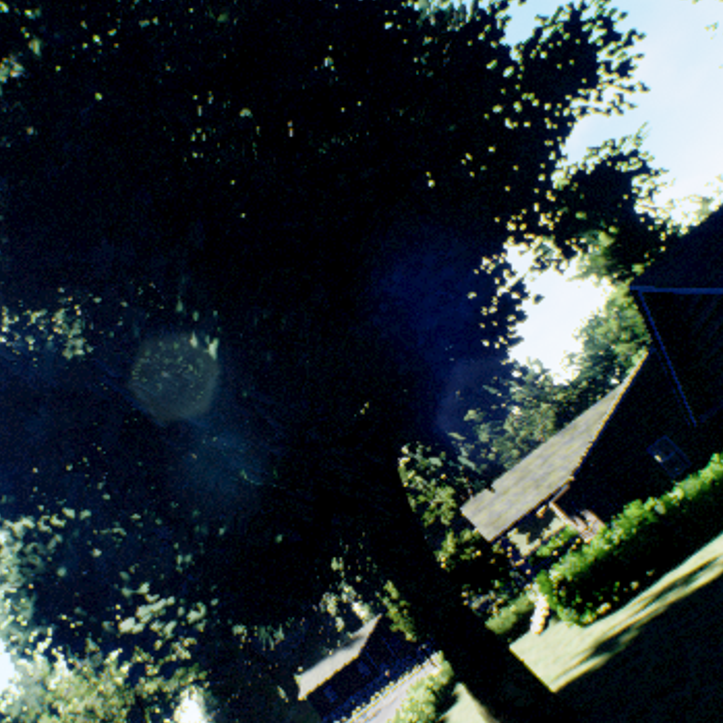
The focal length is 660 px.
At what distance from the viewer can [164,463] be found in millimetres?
9939

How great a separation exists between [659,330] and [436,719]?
23.5m

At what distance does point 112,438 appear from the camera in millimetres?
8889

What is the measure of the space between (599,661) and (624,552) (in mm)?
7061

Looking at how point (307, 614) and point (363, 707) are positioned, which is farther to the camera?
point (363, 707)

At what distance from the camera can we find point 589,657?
65.6ft

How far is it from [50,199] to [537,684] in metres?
14.8

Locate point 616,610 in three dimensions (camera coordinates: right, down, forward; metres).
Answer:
(8.89, 8.85, 23.77)

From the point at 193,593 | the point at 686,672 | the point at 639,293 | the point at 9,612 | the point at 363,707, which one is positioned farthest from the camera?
the point at 363,707

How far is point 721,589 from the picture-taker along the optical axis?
17.1 m

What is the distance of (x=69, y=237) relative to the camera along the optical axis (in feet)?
36.4

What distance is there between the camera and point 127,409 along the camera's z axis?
10117 millimetres

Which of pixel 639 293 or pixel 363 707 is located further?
pixel 363 707

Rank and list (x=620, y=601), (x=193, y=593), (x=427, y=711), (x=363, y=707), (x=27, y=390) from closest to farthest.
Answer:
(x=27, y=390) → (x=193, y=593) → (x=620, y=601) → (x=427, y=711) → (x=363, y=707)

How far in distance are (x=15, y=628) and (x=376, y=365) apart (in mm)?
10612

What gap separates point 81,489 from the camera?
8476 millimetres

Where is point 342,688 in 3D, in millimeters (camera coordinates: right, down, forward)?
(-2495, 39518, 77925)

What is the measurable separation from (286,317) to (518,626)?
30.4m

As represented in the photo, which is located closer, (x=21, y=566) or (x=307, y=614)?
(x=307, y=614)

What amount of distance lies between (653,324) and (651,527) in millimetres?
16555

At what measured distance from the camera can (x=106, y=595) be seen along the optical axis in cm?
1460

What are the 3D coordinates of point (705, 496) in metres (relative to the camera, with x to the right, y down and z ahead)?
(12.31, 4.96, 24.80)

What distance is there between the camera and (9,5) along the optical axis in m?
9.85
